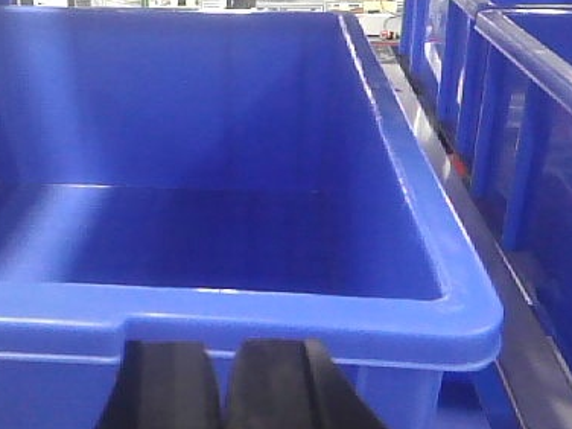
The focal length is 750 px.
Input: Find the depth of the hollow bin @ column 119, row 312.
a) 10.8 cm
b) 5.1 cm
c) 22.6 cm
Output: c) 22.6 cm
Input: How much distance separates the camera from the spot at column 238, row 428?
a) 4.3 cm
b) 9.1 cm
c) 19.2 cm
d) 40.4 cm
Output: b) 9.1 cm
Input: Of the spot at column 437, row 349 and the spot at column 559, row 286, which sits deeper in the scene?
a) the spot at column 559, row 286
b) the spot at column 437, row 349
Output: a) the spot at column 559, row 286
